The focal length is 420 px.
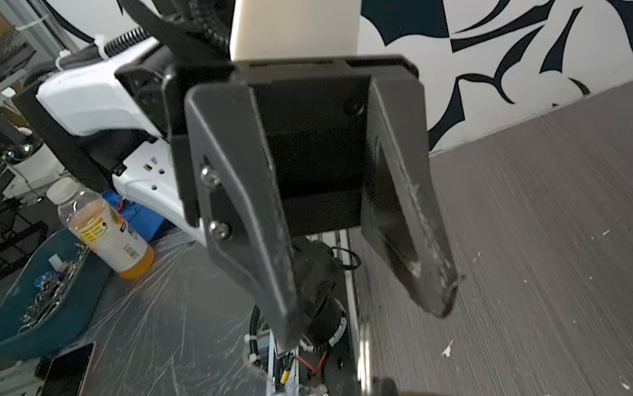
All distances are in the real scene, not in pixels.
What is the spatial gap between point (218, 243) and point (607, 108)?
0.696 meters

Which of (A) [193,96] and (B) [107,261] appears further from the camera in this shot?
(B) [107,261]

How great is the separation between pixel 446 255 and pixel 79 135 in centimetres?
45.3

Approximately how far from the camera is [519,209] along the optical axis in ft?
1.872

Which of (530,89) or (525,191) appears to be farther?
(530,89)

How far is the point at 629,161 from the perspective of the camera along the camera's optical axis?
0.542 metres

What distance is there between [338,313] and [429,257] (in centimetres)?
43.5

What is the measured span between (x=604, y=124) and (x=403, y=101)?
2.036ft

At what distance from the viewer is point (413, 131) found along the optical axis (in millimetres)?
147

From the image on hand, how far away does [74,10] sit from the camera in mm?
617

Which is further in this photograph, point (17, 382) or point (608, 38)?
point (17, 382)

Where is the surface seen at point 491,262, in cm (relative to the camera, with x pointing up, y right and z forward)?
(-7.9, 23.3, 53.7)

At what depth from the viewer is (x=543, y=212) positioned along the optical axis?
1.804 ft

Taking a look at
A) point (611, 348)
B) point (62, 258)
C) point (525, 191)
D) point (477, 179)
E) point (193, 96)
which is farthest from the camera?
point (62, 258)

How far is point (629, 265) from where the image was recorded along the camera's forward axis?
0.458m

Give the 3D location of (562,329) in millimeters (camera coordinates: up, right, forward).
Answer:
(-137, 276, 450)

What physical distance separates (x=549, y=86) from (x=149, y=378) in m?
0.789

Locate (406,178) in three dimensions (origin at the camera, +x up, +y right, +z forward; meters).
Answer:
(0.006, 0.030, 0.136)

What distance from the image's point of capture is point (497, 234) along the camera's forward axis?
56.0 centimetres

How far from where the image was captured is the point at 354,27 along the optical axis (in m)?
0.171

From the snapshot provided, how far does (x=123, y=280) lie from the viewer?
0.815m

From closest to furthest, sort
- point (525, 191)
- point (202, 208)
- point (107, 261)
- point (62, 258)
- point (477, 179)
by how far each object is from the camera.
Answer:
point (202, 208), point (525, 191), point (477, 179), point (107, 261), point (62, 258)

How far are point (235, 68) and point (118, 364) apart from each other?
64.0cm
